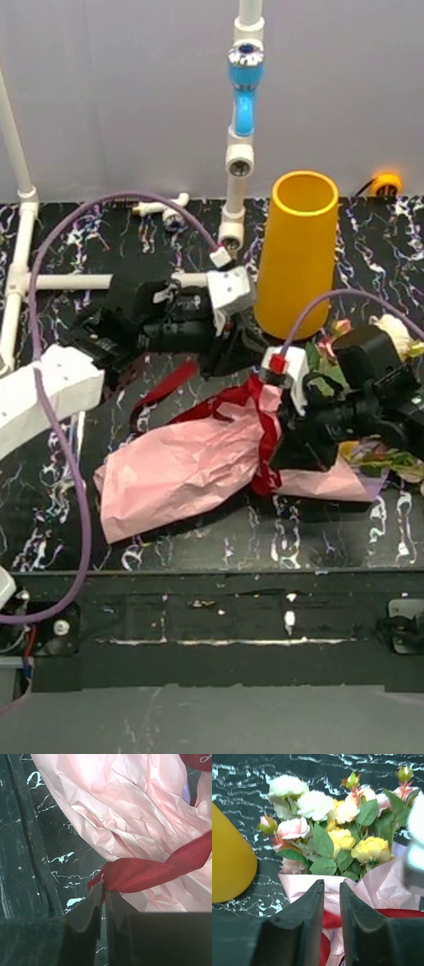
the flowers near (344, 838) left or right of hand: right
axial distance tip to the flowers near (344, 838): 143 mm
